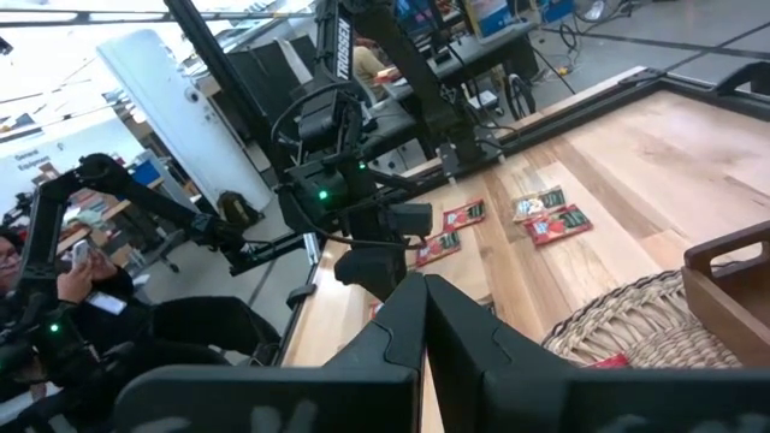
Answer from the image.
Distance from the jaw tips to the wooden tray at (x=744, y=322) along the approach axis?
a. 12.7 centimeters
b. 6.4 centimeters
a
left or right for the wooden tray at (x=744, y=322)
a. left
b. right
b
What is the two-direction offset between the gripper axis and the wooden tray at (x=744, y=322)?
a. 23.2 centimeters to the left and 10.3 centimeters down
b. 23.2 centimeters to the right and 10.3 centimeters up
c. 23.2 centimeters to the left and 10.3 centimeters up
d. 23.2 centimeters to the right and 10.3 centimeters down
d
